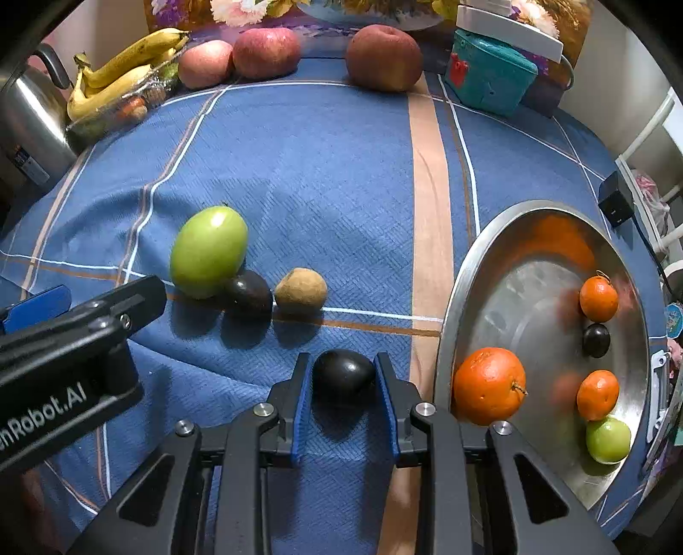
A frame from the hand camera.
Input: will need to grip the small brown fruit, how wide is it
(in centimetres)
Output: To grasp the small brown fruit, the gripper must open about 2.6 centimetres.
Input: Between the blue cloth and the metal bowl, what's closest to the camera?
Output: Between the metal bowl and the blue cloth, the nearer to the camera turns out to be the metal bowl.
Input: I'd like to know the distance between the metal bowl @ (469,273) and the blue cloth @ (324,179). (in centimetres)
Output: The estimated distance from the blue cloth to the metal bowl is 10.7 centimetres.
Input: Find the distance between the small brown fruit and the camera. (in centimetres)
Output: The small brown fruit appears at a camera distance of 12.1 centimetres.
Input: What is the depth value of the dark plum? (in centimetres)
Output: The dark plum appears at a camera distance of 11.8 centimetres.
